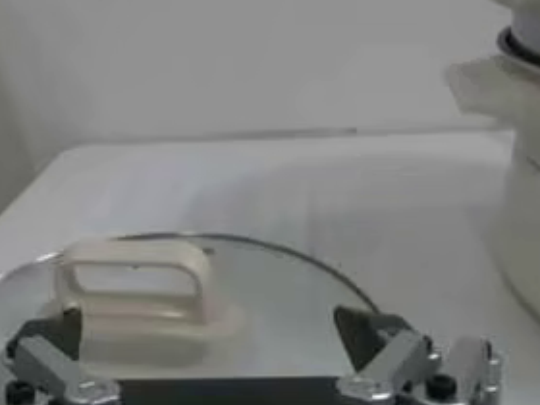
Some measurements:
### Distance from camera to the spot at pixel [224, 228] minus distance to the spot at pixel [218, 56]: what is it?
-16.8 cm

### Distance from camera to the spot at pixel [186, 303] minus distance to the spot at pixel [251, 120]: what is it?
-36.5 cm

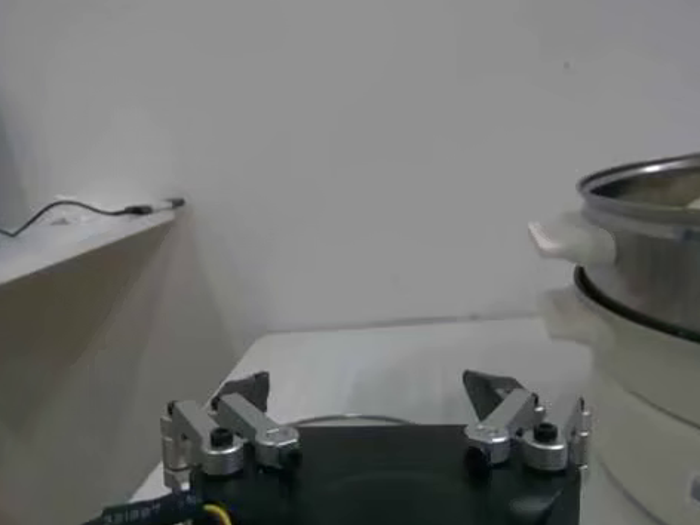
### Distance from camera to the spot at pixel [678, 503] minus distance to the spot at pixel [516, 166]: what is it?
-34.2 cm

